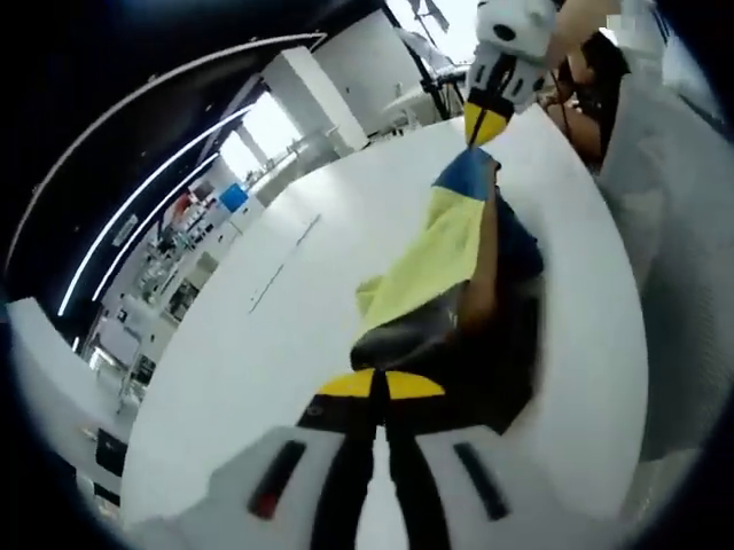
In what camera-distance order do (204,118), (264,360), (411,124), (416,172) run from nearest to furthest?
(264,360), (416,172), (411,124), (204,118)

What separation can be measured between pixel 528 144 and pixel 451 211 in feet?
1.019

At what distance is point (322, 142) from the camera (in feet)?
8.549

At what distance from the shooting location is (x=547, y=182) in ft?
0.874

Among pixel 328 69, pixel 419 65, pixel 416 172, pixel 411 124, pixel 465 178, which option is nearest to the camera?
pixel 465 178

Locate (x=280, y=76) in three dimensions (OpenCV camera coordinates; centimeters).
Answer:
(-175.7, -353.4, 310.7)

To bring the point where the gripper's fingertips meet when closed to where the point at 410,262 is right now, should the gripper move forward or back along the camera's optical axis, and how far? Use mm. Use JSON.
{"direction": "forward", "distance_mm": 81}

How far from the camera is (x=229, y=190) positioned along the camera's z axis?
7.280 ft

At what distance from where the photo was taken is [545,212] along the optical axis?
0.782ft

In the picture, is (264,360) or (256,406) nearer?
(256,406)

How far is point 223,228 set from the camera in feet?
6.625

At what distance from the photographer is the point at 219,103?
321.5 cm

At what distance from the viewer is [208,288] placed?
0.776 meters

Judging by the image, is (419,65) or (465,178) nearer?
(465,178)

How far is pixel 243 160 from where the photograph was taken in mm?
5410

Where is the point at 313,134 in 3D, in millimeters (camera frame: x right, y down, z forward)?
(-778, -1669, 2599)

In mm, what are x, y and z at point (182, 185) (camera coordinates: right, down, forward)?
(-5246, -2284, 4695)

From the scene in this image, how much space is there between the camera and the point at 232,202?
7.550 ft

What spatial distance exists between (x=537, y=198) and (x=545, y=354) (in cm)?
21.0

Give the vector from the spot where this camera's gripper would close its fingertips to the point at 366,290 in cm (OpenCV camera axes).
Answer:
(-0.7, -3.0, 11.4)

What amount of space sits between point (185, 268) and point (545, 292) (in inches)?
110.90

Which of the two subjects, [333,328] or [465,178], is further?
[333,328]

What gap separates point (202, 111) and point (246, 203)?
120.78 inches

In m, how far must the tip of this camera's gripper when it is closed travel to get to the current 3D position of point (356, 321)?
0.160

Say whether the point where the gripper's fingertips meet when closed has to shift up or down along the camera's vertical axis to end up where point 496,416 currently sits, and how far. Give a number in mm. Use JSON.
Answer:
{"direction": "down", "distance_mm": 58}

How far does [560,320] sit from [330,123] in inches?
180.55

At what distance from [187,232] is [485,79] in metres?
6.390
